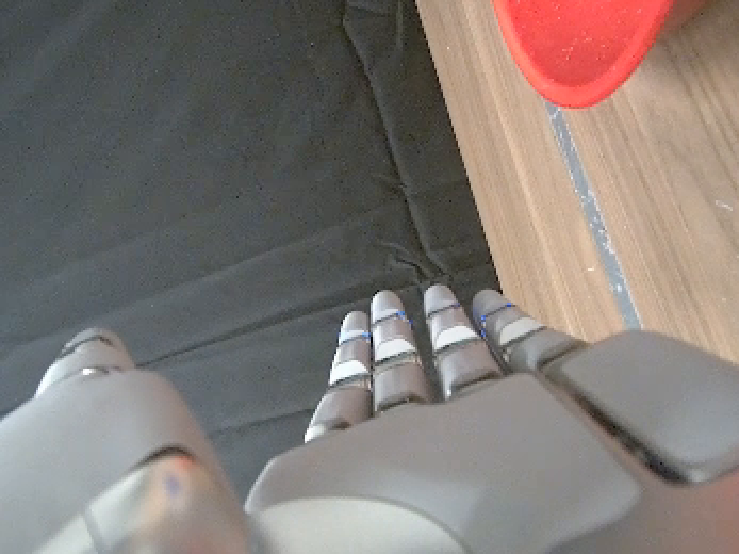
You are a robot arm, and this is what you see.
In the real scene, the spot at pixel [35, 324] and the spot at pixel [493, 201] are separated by 24.9 in, point to point.
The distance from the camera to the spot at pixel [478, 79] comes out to 19.0 in.
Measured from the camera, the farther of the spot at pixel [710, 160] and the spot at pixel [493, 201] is the spot at pixel [493, 201].
